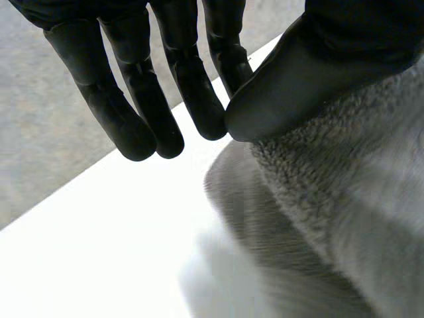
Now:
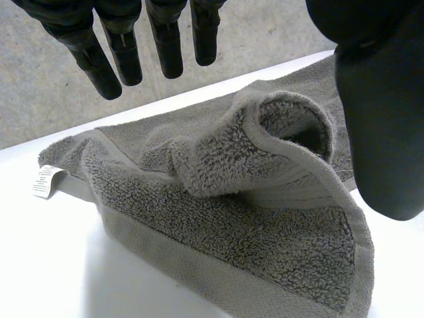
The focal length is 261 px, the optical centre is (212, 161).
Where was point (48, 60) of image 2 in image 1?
[57, 107]
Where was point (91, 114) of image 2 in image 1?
[110, 144]
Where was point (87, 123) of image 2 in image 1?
[109, 154]
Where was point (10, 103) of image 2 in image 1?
[37, 156]
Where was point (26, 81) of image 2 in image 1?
[45, 132]
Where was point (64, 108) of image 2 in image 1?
[85, 146]
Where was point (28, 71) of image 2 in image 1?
[43, 123]
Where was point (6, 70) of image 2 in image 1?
[25, 128]
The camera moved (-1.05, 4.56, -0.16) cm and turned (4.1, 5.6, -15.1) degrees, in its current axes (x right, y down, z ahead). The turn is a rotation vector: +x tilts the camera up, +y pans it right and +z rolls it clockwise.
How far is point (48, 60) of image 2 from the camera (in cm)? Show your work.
In image 1: (57, 107)
Lens distortion: small
With the camera's turn undone = (57, 107) rotated by (-4.1, -5.6, 15.1) degrees = (42, 80)
Disparity in y = 80 − 60 = 20 px
Pixels from centre = 80 − 161 = -81 px
Depth = (focal length × move down − pixels from centre × move ahead) ÷ disparity = (261 × 4.56 − (-81) × (-0.16)) ÷ 20 = (1190.16 − 12.96) ÷ 20 = 1177.2 ÷ 20 = 58.9 cm
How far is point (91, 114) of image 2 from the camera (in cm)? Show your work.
In image 1: (110, 144)
Lens distortion: small
With the camera's turn undone = (110, 144) rotated by (-4.1, -5.6, 15.1) degrees = (86, 132)
Disparity in y = 132 − 114 = 18 px
Pixels from centre = 132 − 161 = -29 px
Depth = (focal length × move down − pixels from centre × move ahead) ÷ disparity = (261 × 4.56 − (-29) × (-0.16)) ÷ 18 = (1190.16 − 4.64) ÷ 18 = 1185.52 ÷ 18 = 65.9 cm
